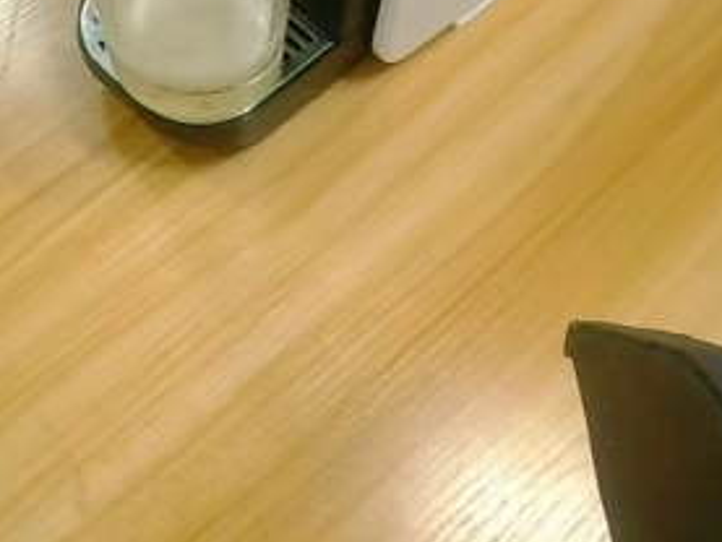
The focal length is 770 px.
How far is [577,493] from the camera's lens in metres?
0.275

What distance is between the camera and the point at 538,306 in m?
0.309

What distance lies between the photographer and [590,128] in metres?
0.353

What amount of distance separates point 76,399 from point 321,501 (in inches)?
3.69

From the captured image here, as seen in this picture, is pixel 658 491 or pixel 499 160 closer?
pixel 658 491

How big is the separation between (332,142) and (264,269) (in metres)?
0.064

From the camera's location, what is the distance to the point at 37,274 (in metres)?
0.281

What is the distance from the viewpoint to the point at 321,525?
25.4 cm

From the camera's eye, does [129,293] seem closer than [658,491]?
No

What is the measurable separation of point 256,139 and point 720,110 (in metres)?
0.199

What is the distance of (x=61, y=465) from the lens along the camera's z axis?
9.78 inches

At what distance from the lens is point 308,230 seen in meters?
0.308

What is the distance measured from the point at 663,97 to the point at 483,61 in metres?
0.078

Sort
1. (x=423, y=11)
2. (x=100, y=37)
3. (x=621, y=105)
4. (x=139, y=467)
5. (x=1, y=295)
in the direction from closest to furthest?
(x=139, y=467) < (x=1, y=295) < (x=100, y=37) < (x=423, y=11) < (x=621, y=105)

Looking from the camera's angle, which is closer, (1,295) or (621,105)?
(1,295)

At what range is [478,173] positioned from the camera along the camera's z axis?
334mm

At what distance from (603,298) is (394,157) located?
9.9 centimetres

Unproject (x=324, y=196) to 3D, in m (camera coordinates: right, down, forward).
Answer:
(-0.015, -0.029, 0.317)

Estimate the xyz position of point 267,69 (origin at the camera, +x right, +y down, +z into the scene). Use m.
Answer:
(-0.034, -0.071, 0.294)

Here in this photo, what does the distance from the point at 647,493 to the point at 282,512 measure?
0.570 ft

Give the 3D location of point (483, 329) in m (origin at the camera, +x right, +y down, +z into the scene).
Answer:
(0.046, 0.023, 0.300)

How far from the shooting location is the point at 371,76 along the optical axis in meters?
0.348

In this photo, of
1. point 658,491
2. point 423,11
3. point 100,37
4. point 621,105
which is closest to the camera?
point 658,491
